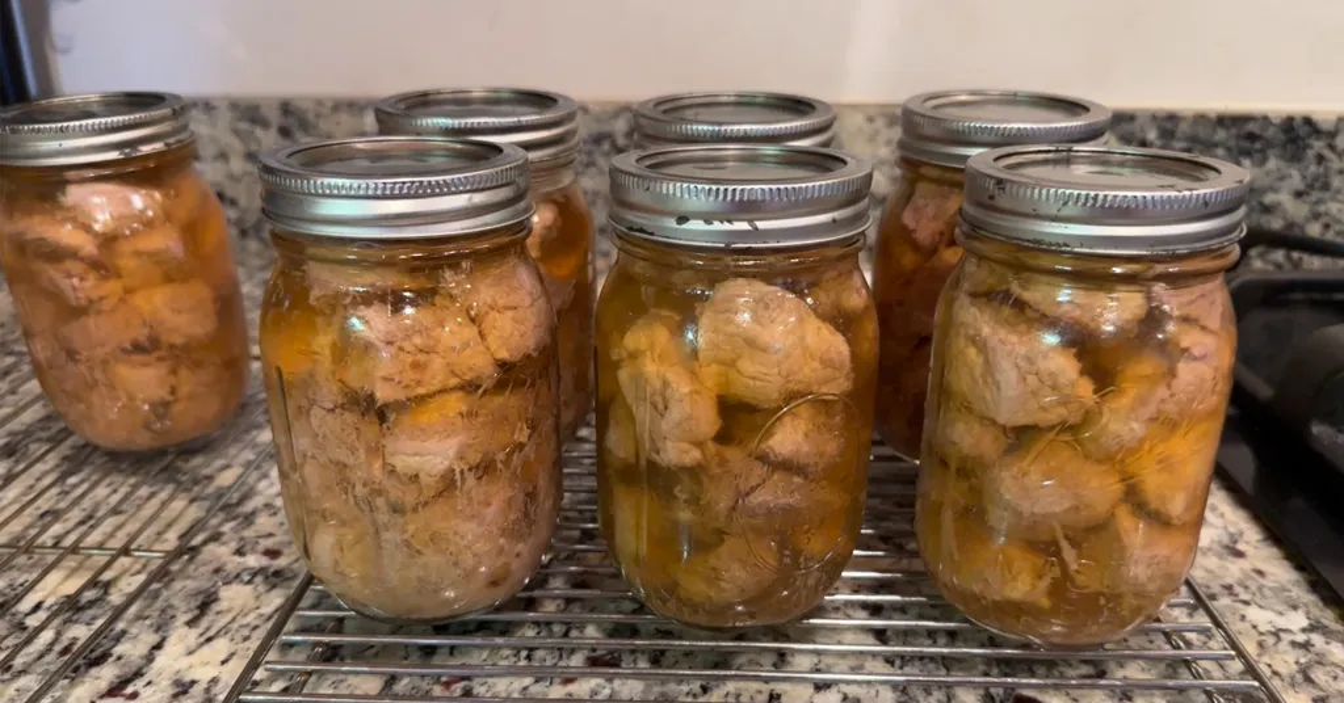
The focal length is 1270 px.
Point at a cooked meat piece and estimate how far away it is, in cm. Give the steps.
Pixel: (411, 352)
Opposite edges: (336, 349), (490, 353)
Size in the image = sqrt((490 - 336)^2 + (353 - 349)^2) = 154 px
True size: about 4.1 cm
Depth = focal length * true size / size in the image = 1270 * 4.1 / 154 = 33.8 cm
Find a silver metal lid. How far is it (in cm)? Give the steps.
Pixel: (1107, 200)
Opposite edges: (966, 194), (1243, 207)
Size in the image = sqrt((1243 - 966)^2 + (207 - 194)^2) = 277 px
True size: about 7.2 cm
Depth = focal length * true size / size in the image = 1270 * 7.2 / 277 = 33.0 cm
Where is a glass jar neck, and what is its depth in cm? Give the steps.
Pixel: (1097, 261)
Opposite edges: (957, 239), (1226, 269)
Size in the image = sqrt((1226 - 957)^2 + (269 - 239)^2) = 271 px
True size: about 7.2 cm
Depth = focal length * true size / size in the image = 1270 * 7.2 / 271 = 33.7 cm
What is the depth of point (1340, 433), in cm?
42.5
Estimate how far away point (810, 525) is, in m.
0.361
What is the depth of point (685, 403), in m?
0.346
